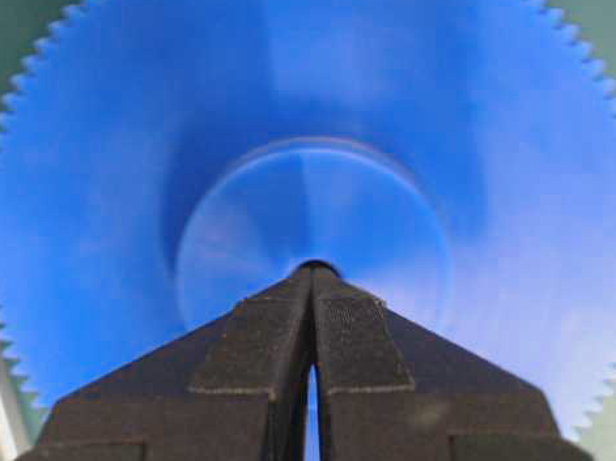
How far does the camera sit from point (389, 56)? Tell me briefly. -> The camera is separated from point (389, 56) by 184 mm.
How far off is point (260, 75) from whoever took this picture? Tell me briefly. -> Looking through the camera, point (260, 75) is about 186 mm away.
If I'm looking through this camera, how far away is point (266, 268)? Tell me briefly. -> Seen from the camera, point (266, 268) lies at a depth of 187 mm.
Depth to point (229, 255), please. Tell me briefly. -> From the viewpoint of this photo, point (229, 255) is 187 mm away.
